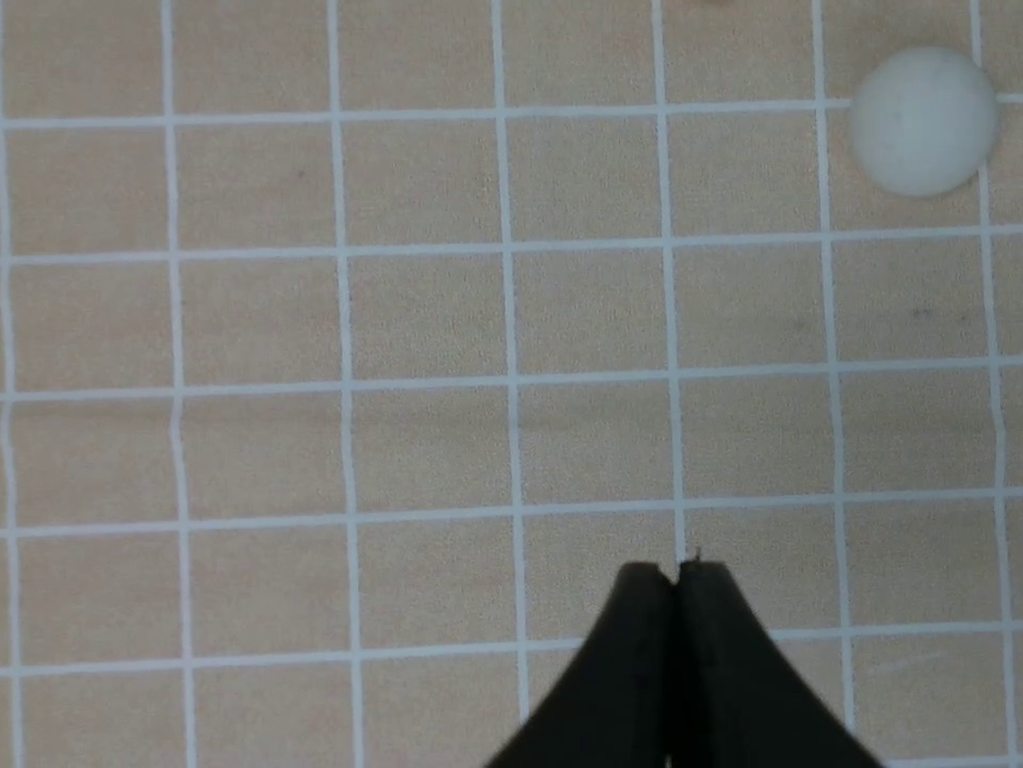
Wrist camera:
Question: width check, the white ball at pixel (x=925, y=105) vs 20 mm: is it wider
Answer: Yes.

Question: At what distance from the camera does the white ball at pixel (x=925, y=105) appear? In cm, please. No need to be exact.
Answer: About 25 cm.

